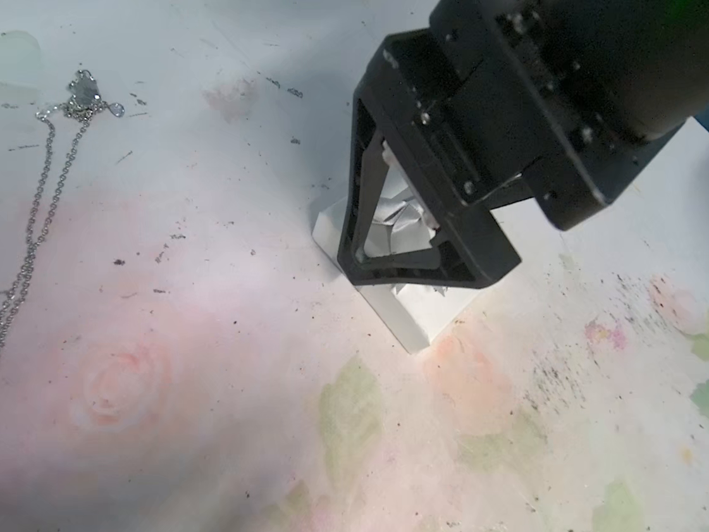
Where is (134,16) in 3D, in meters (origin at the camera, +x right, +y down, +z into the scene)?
(-0.113, -0.118, 0.237)

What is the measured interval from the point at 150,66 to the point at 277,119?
0.065 metres

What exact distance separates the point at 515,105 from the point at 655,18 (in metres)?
0.028

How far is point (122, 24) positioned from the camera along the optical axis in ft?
0.764

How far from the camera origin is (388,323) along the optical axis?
0.638ft

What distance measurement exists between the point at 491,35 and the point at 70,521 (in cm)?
18.1

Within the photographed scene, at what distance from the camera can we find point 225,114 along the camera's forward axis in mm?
225

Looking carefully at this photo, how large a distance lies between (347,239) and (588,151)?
97 millimetres

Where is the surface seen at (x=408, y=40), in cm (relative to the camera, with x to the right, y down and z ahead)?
(1.3, -5.2, 11.7)

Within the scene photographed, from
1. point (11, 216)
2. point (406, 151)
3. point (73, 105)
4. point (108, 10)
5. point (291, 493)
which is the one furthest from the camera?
point (108, 10)

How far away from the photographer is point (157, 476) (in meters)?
0.143

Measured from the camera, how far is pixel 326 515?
152 mm

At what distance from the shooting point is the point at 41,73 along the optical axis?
20.7cm

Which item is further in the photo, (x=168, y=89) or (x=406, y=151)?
(x=168, y=89)

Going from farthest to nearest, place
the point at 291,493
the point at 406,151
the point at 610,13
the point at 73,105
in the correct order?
the point at 73,105 → the point at 291,493 → the point at 406,151 → the point at 610,13

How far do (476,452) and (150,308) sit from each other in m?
0.150

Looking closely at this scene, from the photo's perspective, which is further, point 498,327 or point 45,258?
point 498,327

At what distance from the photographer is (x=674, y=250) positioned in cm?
28.0

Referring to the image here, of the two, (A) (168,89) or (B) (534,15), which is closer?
(B) (534,15)

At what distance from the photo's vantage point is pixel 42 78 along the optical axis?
8.09 inches

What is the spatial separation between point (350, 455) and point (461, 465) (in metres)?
0.050

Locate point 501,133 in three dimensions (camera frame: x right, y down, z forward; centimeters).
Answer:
(3.6, -3.0, 11.2)

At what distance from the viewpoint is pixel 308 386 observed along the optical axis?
0.173m
